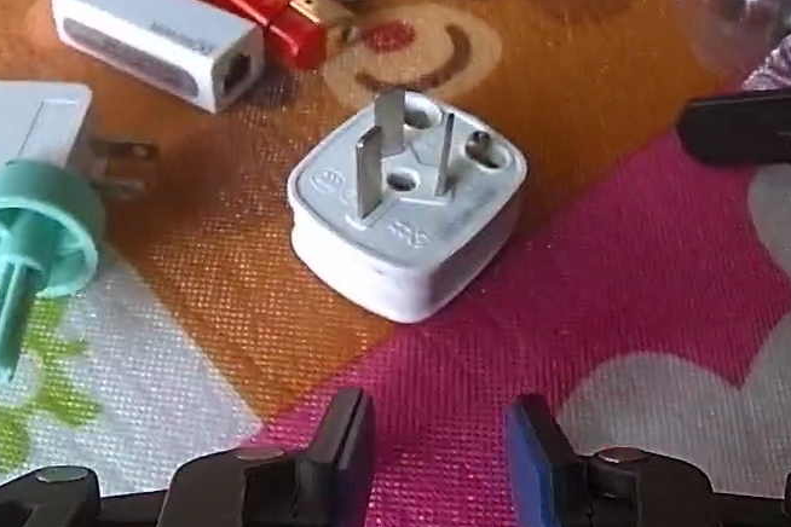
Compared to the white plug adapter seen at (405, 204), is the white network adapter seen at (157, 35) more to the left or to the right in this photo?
left

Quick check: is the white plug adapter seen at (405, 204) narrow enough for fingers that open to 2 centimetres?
no

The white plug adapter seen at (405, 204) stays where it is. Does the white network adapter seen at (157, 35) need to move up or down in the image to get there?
down

